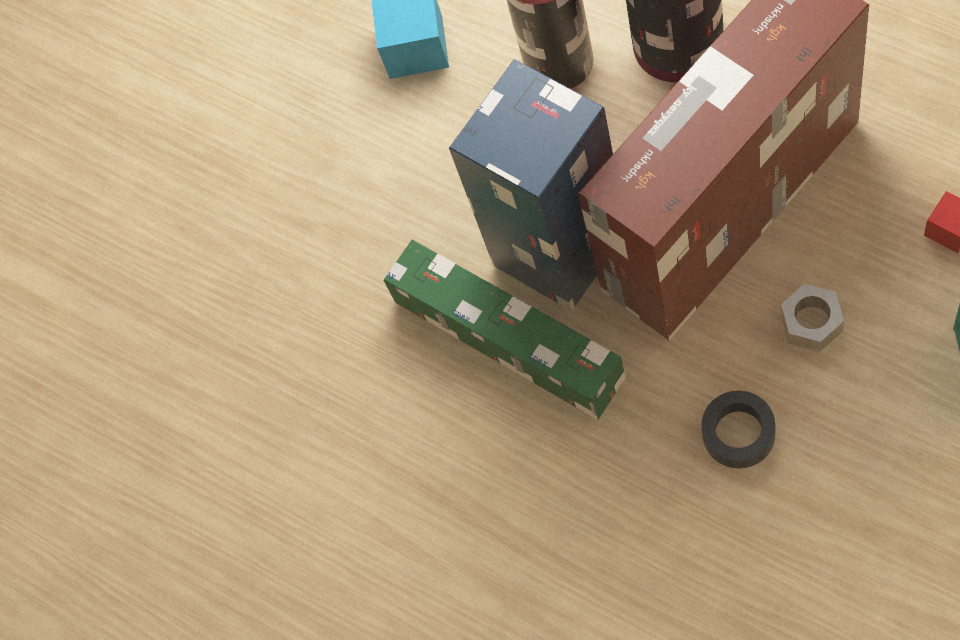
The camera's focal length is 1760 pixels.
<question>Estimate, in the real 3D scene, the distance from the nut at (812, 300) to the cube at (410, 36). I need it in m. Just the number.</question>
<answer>0.36</answer>
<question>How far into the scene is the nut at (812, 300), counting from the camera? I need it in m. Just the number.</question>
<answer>1.23</answer>
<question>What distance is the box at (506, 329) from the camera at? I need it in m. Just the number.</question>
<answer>1.22</answer>
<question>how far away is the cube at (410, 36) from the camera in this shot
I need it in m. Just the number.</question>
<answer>1.31</answer>
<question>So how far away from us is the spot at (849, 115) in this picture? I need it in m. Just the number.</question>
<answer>1.25</answer>
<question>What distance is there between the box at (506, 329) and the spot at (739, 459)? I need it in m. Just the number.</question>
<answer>0.18</answer>
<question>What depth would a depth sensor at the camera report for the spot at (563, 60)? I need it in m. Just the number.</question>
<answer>1.28</answer>
